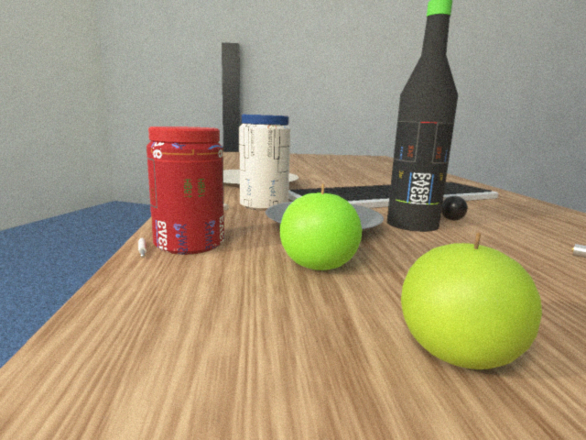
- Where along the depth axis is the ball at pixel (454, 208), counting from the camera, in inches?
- 22.4 in
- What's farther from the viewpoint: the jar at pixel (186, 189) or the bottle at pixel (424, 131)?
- the bottle
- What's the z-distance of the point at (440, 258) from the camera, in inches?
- 8.9 in
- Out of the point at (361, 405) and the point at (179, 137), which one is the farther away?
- the point at (179, 137)
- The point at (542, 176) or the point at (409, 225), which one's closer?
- the point at (409, 225)
